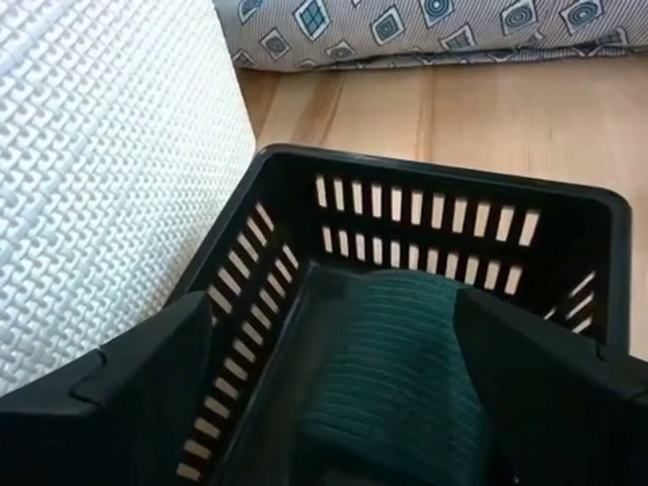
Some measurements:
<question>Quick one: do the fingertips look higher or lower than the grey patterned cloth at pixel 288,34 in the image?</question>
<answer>Lower.</answer>
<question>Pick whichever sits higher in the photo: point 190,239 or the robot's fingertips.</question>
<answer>Point 190,239.</answer>
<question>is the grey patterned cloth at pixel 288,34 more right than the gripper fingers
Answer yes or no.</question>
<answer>No.</answer>
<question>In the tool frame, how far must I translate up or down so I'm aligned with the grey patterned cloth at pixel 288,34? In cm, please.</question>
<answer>7.8 centimeters up.</answer>
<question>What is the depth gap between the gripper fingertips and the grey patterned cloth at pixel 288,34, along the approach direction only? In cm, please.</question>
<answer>18.1 centimeters.</answer>
